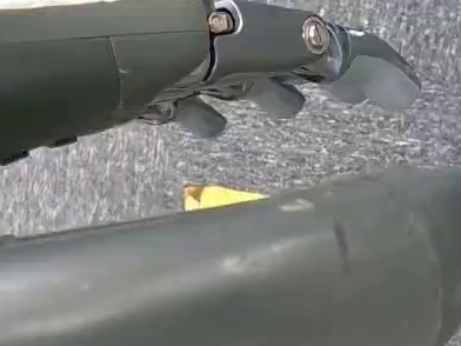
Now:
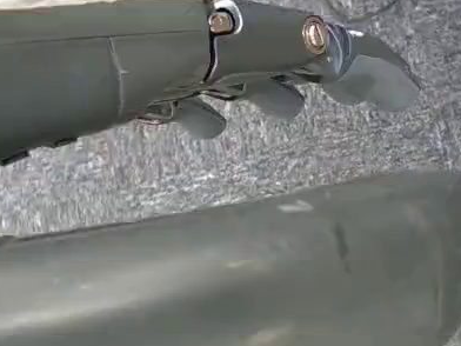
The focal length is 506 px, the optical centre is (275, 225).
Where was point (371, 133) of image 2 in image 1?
[459, 95]
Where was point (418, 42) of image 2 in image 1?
out of view
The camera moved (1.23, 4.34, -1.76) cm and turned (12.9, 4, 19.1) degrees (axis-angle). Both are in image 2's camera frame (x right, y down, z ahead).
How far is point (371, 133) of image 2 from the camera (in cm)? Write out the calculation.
Same point in image 1: (459, 95)
Lens distortion: small
With the camera's turn undone = (459, 95) rotated by (-12.9, -4, -19.1) degrees = (383, 167)
Disparity in y = 167 − 133 = 34 px
Pixels from centre = 167 − 225 = -58 px
Depth = (focal length × move down − pixels from centre × move ahead) / disparity = (506 × 4.34 − (-58) × (-1.76)) / 34 = (2196.04 − 102.08) / 34 = 2093.96 / 34 = 61.6 cm
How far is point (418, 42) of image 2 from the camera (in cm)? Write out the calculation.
Same point in image 1: out of view, so can't triangulate
Estimated depth ≈ 60.6 cm
